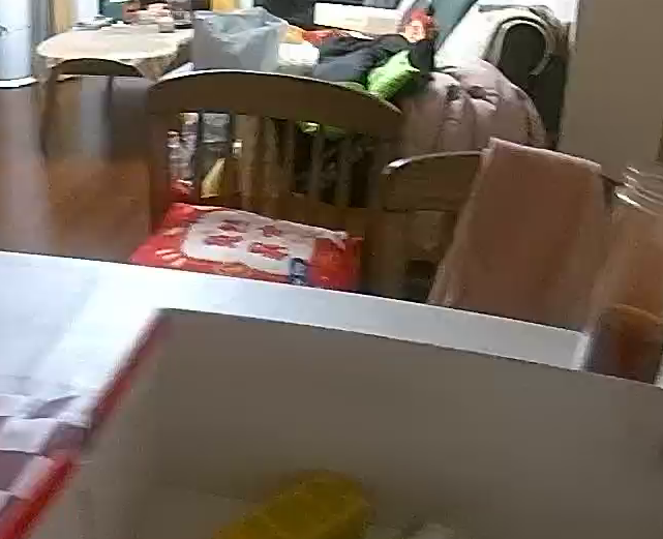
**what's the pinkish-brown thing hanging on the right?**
it looks like a cloth or towel draped over the back of a chair.

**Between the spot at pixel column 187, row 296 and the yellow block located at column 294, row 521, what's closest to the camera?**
The yellow block located at column 294, row 521.

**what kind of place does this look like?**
it looks like a lived-in room in a home, with tables, wooden chairs and piled-up clothes.

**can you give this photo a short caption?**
open box on a dining table

